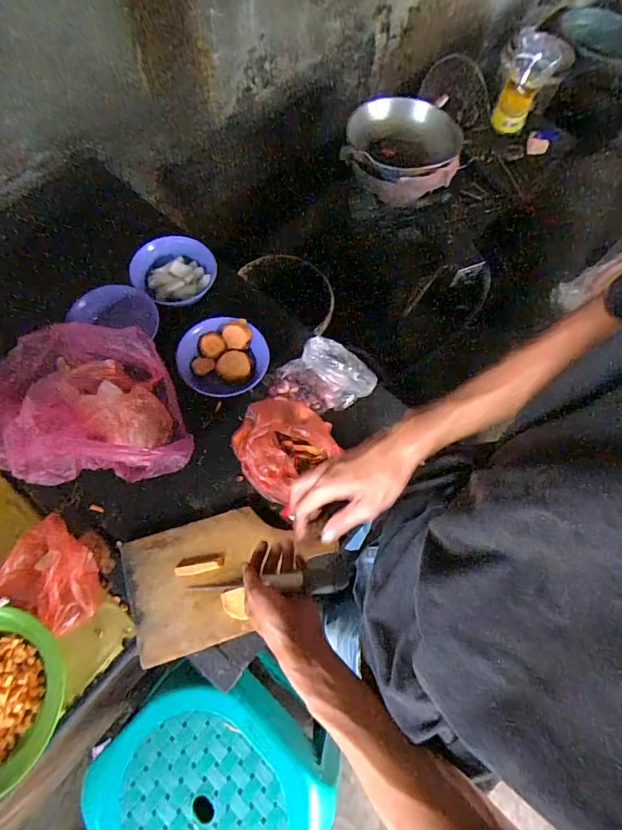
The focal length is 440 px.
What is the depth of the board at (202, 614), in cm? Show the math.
Opposite edges: (126, 588), (292, 536)
Physical size ~ 24.5 cm
Size in pixels = sqrt((292 - 126)**2 + (588 - 536)**2) = 174 px
Distance = focal length * physical size / size in pixels = 440 * 24.5 / 174 = 62.0 cm
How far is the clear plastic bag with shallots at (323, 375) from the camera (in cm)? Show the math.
Opposite edges: (273, 396), (330, 339)
Physical size ~ 13.2 cm
Size in pixels = sqrt((330 - 273)**2 + (396 - 339)**2) = 81 px
Distance = focal length * physical size / size in pixels = 440 * 13.2 / 81 = 71.7 cm
